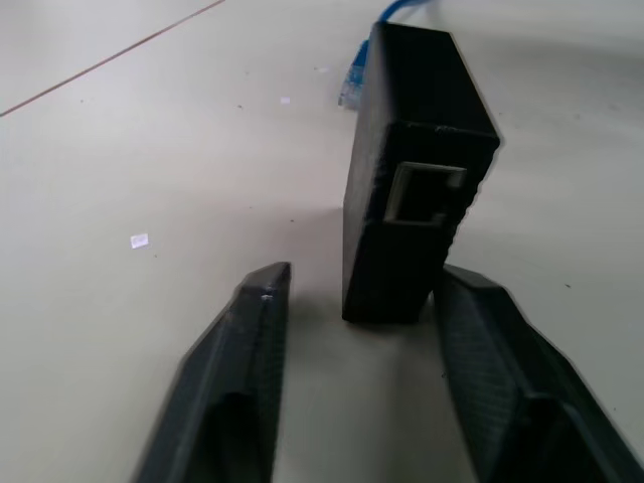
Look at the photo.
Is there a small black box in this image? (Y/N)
Y.
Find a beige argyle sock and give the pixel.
No beige argyle sock in view.
